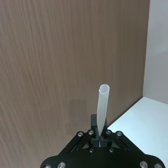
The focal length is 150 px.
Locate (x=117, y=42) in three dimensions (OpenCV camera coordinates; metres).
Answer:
(0.107, -0.131, 0.463)

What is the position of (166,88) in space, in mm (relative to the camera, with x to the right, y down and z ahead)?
(360, 18, 618)

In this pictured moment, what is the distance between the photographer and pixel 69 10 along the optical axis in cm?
31.8

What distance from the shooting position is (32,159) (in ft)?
1.153

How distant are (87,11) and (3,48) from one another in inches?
8.15

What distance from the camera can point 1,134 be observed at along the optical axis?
28.5 centimetres

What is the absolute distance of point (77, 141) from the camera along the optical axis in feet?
0.478

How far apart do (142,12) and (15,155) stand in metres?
0.574

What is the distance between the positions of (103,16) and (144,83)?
41.6 cm

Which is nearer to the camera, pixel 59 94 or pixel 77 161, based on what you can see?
pixel 77 161

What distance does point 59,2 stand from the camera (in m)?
0.298

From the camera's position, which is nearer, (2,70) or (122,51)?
(2,70)

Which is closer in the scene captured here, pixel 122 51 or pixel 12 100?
pixel 12 100

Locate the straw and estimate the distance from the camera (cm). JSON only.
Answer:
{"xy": [103, 104], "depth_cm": 14.1}

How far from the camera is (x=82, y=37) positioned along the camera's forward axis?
0.362m

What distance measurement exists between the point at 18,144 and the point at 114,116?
1.235ft

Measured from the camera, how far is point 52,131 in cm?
37.5

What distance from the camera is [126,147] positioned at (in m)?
0.139
